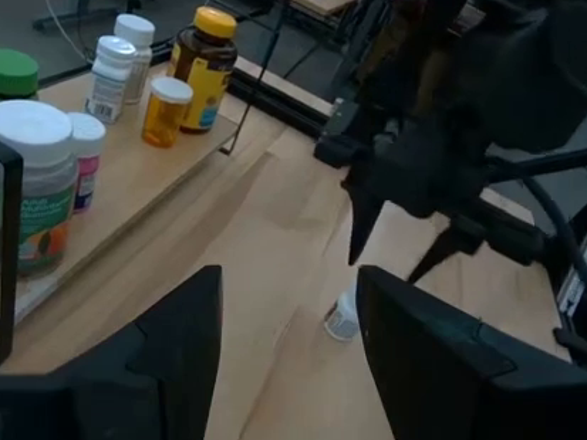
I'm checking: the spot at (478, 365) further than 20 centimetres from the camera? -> No
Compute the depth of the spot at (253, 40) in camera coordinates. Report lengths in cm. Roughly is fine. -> 341 centimetres
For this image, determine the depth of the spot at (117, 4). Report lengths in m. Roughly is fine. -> 3.10 metres
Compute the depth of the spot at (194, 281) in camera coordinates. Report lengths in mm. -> 94 millimetres
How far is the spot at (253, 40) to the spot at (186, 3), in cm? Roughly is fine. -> 69 centimetres
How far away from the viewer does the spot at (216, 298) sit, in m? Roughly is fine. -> 0.09 metres
